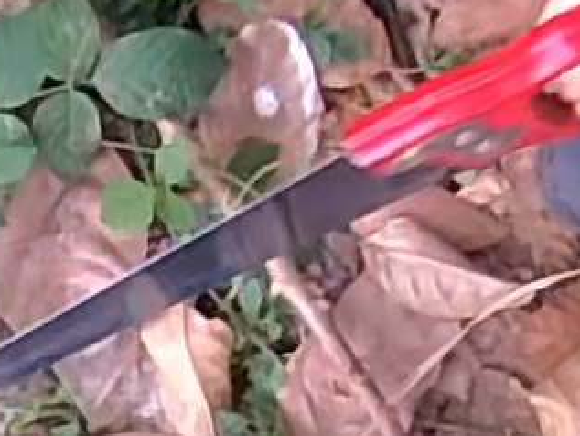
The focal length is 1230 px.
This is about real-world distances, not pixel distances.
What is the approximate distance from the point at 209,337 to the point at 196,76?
0.422ft

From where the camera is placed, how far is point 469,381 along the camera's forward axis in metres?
0.61

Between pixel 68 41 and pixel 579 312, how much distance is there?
0.931ft

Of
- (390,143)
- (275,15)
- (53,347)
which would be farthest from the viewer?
(275,15)

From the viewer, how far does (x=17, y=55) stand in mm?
594

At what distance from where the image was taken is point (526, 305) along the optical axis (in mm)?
615

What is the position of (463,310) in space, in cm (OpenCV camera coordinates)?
(8.5, 4.6, 61.0)

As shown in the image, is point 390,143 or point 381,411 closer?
point 390,143

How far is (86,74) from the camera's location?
593 mm

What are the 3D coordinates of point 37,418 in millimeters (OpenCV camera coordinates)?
(-128, 102, 617)

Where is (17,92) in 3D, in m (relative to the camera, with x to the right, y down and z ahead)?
(-0.133, -0.061, 0.594)

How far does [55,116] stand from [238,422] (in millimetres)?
174

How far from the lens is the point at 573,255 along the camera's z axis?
637 millimetres

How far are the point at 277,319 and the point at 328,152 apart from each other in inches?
3.63

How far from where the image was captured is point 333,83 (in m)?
0.63

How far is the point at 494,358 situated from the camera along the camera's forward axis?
62.3 cm

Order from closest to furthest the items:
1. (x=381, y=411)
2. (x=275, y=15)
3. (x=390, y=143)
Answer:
(x=390, y=143), (x=381, y=411), (x=275, y=15)

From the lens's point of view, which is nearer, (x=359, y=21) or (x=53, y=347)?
(x=53, y=347)

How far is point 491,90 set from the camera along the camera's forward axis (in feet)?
1.48

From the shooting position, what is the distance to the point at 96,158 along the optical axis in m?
0.62

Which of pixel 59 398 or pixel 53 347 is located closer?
pixel 53 347

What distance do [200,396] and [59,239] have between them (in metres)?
0.11

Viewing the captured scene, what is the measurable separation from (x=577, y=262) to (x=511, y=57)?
0.695ft
